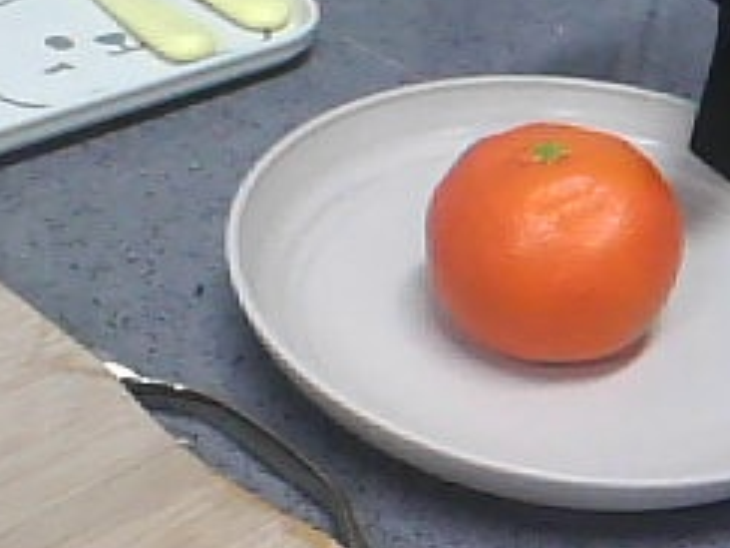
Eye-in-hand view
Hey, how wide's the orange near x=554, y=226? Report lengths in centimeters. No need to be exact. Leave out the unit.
7

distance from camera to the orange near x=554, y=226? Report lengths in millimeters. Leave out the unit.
386

